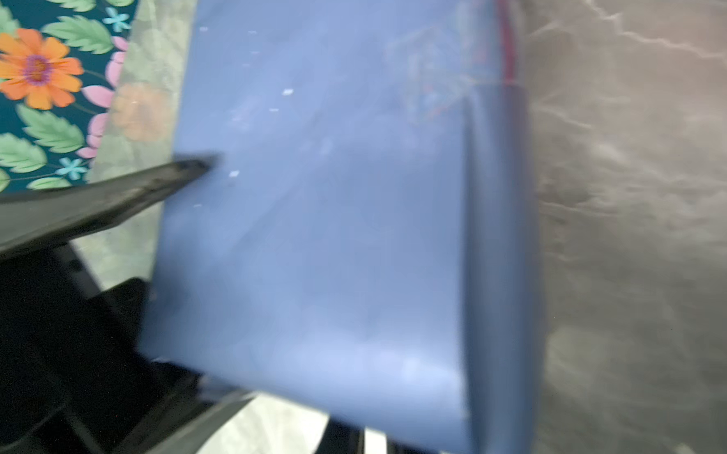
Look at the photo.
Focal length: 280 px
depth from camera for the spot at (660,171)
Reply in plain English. Seen from the camera, the spot at (660,171) lies at a depth of 9.1 centimetres.
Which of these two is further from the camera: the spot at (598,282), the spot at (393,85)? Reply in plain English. Of the spot at (598,282) and the spot at (393,85), the more remote from the camera is the spot at (598,282).
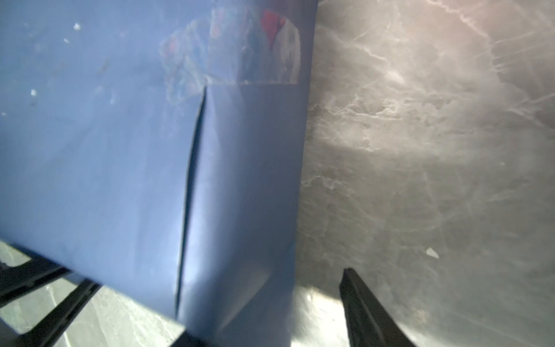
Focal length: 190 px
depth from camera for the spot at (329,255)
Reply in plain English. Seen from the camera, the spot at (329,255) lies at a depth of 11.8 centimetres.
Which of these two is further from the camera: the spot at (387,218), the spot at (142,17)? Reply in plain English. Of the spot at (387,218) and the spot at (142,17), the more remote from the camera is the spot at (387,218).
